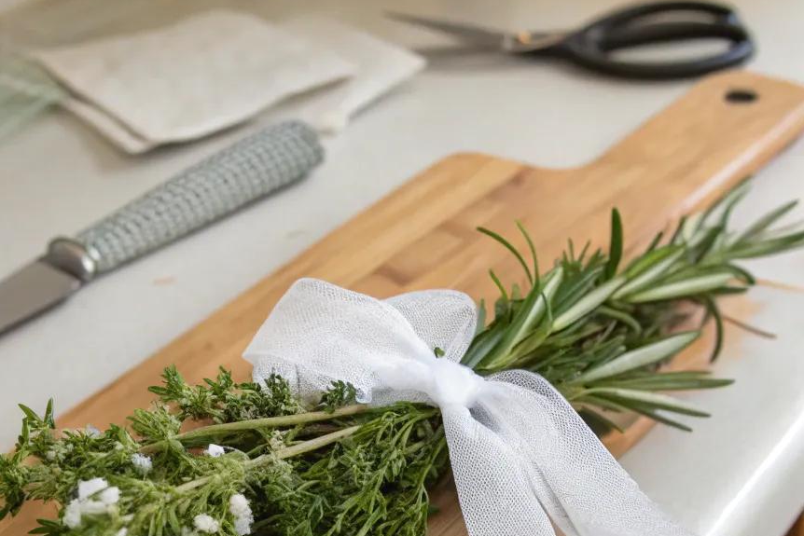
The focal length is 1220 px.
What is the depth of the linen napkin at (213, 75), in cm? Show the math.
Edge pixels: (69, 109), (330, 48)
Physical size ≈ 19.9 cm
Apparent size = √((330 - 69)² + (109 - 48)²) = 268 px
Distance = focal length × physical size / apparent size = 1220 × 19.9 / 268 = 90.6 cm
